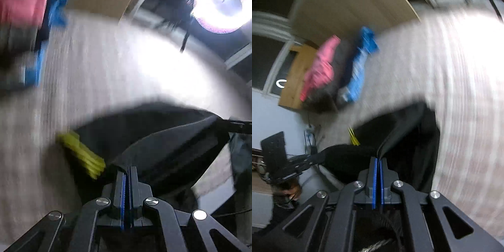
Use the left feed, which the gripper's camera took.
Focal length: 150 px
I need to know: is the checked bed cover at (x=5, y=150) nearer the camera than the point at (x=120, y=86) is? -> Yes
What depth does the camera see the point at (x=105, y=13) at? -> 415 mm
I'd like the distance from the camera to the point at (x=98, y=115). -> 272 mm
